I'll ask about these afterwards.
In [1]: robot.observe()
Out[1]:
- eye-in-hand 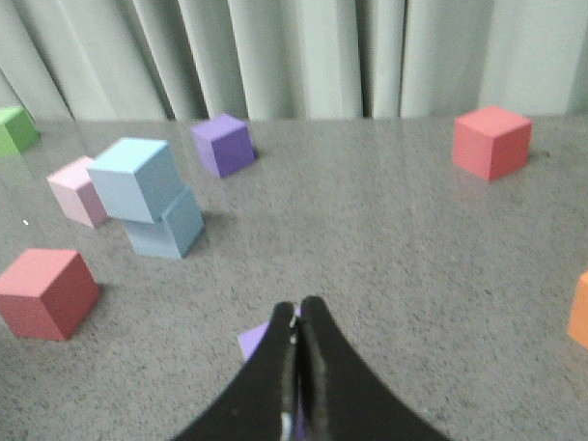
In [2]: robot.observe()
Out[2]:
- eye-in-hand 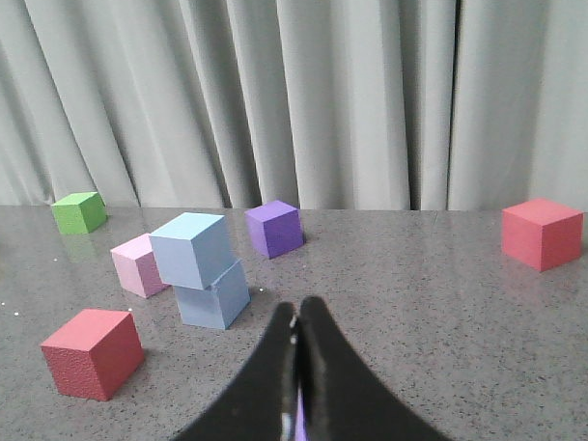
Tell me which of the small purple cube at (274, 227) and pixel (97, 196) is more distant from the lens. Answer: Pixel (97, 196)
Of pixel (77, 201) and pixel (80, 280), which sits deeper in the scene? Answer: Pixel (77, 201)
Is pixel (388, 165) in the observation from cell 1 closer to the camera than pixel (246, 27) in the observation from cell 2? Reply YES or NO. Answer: YES
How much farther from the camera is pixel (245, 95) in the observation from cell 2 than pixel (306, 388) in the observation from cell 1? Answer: 703mm
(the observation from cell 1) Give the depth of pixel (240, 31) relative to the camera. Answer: 722mm
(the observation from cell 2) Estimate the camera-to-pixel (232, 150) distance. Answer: 869mm
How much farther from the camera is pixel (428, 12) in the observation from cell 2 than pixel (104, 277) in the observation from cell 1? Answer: 104mm
